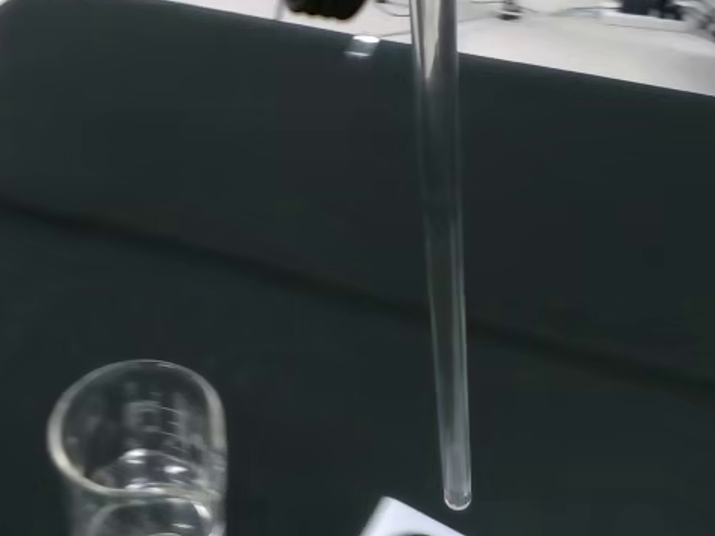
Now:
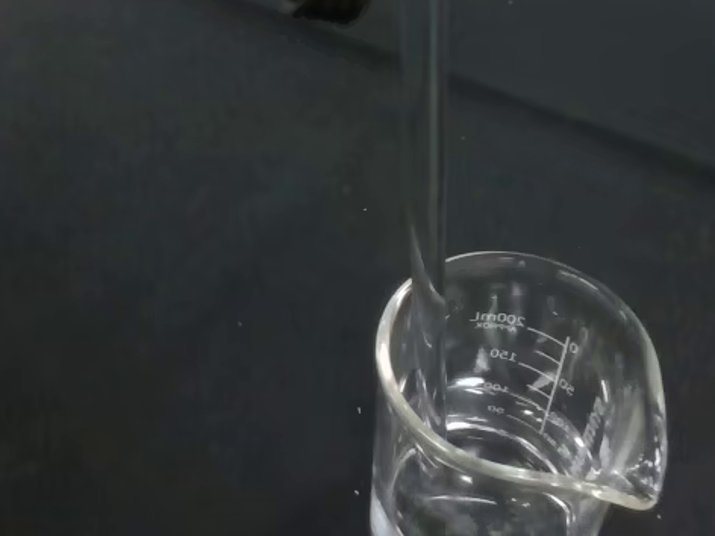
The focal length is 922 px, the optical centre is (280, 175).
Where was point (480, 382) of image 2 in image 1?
[137, 451]
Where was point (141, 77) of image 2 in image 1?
out of view
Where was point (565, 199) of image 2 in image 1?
[216, 314]
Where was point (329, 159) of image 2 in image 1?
[42, 310]
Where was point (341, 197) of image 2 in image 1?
[52, 338]
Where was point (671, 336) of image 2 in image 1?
[284, 399]
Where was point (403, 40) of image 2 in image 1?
[97, 209]
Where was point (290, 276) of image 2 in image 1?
[13, 405]
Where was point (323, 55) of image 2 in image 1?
[35, 228]
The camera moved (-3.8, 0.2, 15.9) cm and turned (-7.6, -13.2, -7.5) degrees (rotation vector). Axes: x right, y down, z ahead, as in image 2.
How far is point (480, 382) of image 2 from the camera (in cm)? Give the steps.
In image 1: (137, 451)
Lens distortion: small
With the camera's turn undone = (137, 451) rotated by (7.6, 13.2, 7.5) degrees = (326, 313)
Shift in x = 326 − 480 = -154 px
Pixels from centre = 326 − 280 = 46 px
Depth = (focal length × move right − pixels from centre × move ahead) / shift = (922 × (-3.8) − 46 × 15.9) / (-154) = (-3503.6 − 731.4) / (-154) = -4235 / (-154) = 27.5 cm
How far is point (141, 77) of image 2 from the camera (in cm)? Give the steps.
In image 1: out of view, so can't triangulate
Depth ≈ 47.1 cm
